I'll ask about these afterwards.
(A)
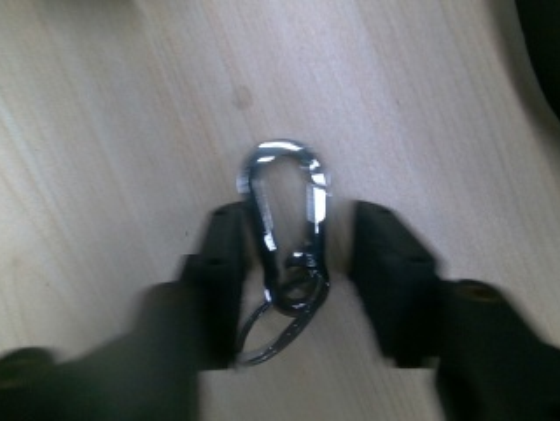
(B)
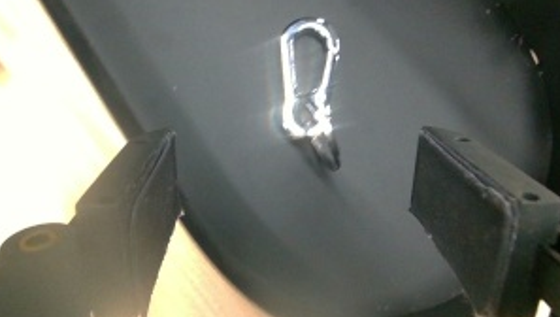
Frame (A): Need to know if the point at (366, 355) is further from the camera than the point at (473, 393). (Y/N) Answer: Y
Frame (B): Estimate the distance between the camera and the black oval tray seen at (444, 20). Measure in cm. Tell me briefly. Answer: About 16.7 cm from the camera.
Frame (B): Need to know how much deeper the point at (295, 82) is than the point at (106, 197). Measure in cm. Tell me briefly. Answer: 9.4 cm, approximately.
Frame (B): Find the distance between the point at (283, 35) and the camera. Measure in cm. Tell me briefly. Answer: 16.4 cm from the camera.
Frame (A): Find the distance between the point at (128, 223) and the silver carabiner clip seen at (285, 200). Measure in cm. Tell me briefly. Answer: About 4.6 cm.
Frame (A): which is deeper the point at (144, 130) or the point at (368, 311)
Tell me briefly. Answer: Farther: the point at (144, 130)
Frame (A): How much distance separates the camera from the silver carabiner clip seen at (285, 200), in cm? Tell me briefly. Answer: Close to 11.0 cm.
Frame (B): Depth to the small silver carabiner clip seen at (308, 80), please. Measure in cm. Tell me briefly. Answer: Looks like 16.3 cm.
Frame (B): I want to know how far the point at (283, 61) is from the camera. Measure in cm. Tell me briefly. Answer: Somewhere near 16.3 cm.
